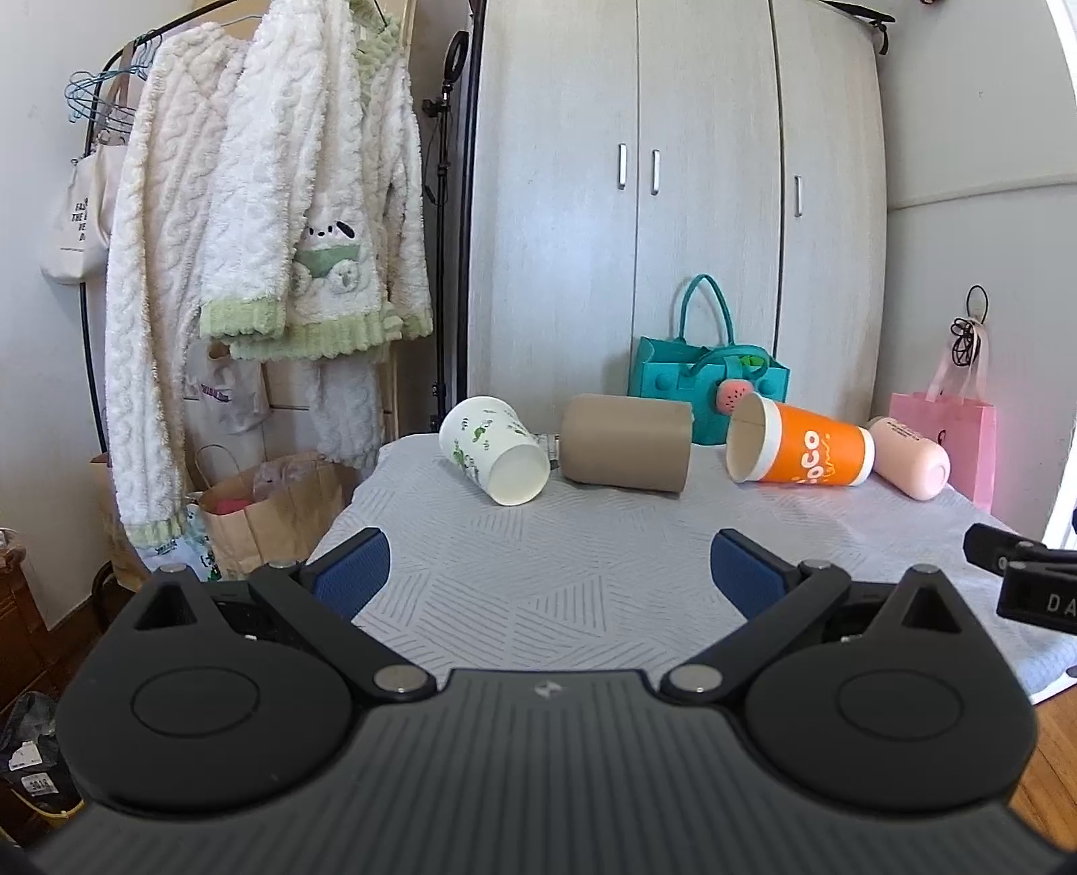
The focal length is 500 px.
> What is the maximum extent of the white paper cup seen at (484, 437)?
0.100 m
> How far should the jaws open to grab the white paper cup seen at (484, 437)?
0.057 m
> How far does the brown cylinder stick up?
0.070 m
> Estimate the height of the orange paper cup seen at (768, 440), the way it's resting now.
0.071 m
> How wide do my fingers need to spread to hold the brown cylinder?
0.072 m
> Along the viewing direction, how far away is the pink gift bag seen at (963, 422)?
0.729 m
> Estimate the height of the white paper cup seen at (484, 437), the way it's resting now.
0.060 m
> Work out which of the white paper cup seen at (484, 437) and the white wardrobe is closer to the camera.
the white paper cup
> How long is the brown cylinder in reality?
0.103 m
